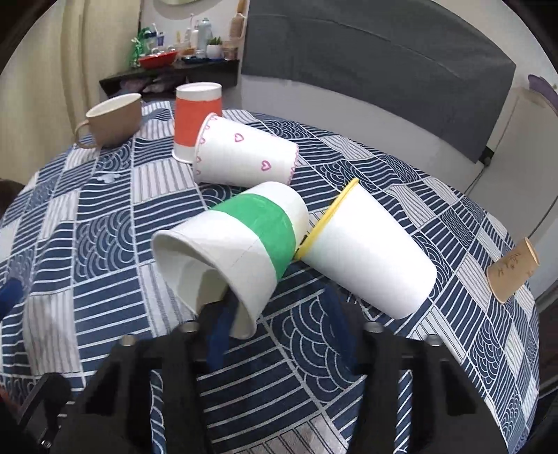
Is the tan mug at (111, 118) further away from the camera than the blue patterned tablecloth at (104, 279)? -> Yes
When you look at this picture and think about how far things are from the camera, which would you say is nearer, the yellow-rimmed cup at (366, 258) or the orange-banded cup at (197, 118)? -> The yellow-rimmed cup
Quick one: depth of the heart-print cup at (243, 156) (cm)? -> About 17.7 centimetres
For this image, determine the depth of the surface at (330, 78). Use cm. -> About 67.1 centimetres
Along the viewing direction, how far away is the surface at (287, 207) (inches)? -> About 5.1 inches
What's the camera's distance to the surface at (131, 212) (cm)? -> About 17.6 centimetres
